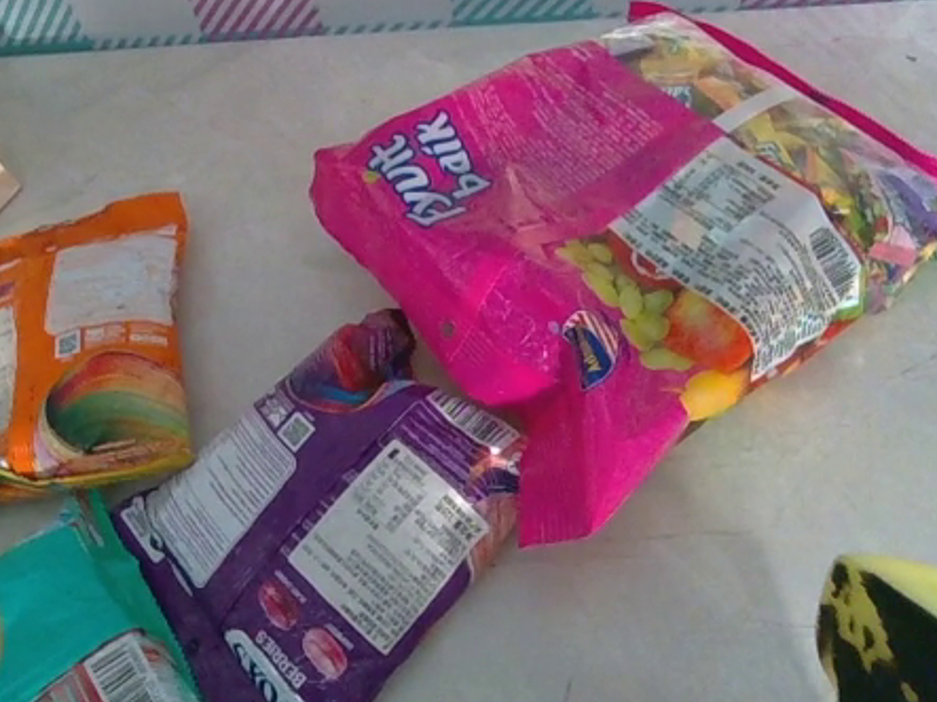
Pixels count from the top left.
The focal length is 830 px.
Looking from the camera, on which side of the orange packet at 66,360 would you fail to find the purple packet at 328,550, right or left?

left

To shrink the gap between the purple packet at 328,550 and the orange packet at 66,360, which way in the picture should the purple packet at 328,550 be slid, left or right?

left

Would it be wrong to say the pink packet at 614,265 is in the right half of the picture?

no

